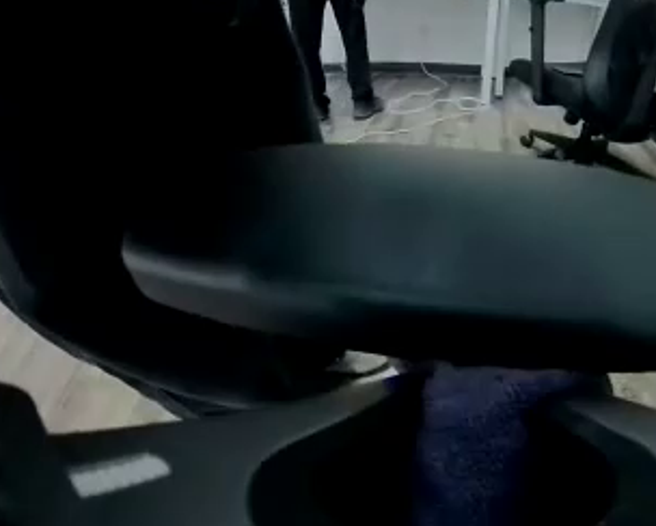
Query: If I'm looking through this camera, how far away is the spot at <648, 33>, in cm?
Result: 42.6 centimetres
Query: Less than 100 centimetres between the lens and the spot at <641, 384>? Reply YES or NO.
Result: YES
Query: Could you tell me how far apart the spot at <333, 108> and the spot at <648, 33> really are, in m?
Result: 1.787 metres
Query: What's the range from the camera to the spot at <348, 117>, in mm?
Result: 1850 millimetres
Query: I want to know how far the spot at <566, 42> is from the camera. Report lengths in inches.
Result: 63.3 inches
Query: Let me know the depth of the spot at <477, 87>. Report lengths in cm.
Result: 196.5 centimetres
